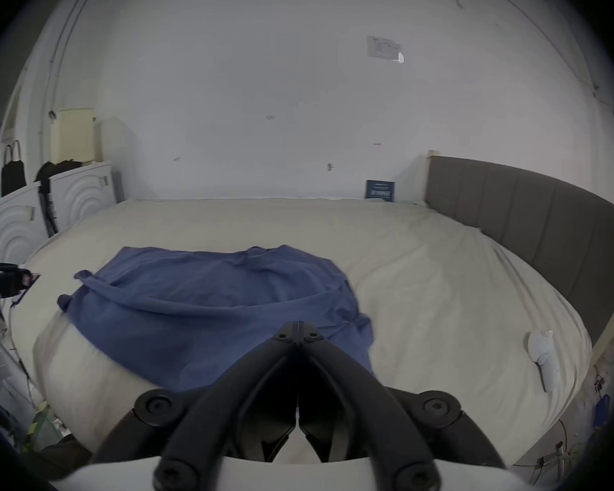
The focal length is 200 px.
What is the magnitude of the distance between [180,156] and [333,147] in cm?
96.8

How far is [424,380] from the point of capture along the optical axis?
0.207 m

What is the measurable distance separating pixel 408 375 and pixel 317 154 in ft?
3.596

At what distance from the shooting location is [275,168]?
1101mm

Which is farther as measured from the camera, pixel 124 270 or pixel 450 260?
pixel 450 260

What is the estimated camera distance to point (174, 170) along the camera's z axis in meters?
1.098

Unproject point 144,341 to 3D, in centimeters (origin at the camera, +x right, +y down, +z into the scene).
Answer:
(-22.8, 13.9, 20.3)

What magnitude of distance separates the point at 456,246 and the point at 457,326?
341 mm

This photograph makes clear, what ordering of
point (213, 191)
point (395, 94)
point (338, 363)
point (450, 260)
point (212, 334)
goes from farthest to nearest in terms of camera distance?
point (213, 191) > point (395, 94) > point (450, 260) > point (212, 334) > point (338, 363)

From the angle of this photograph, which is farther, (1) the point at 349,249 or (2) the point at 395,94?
(2) the point at 395,94

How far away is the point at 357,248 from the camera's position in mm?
528

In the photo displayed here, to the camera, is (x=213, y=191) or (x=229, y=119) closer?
(x=229, y=119)

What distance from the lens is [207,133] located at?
100.5cm

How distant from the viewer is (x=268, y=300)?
335mm

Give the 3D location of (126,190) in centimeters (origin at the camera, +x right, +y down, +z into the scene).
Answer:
(-144.7, -42.9, 115.4)

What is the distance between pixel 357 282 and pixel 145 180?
1.576 meters

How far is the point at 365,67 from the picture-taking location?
82.5 centimetres

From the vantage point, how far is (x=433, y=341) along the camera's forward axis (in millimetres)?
262

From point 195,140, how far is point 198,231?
807 millimetres

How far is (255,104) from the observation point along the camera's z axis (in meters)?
0.940

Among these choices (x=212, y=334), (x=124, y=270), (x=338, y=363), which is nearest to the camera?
(x=338, y=363)

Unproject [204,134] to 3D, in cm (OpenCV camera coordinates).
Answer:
(-62.4, -67.7, 100.5)

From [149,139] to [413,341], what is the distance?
1702 mm
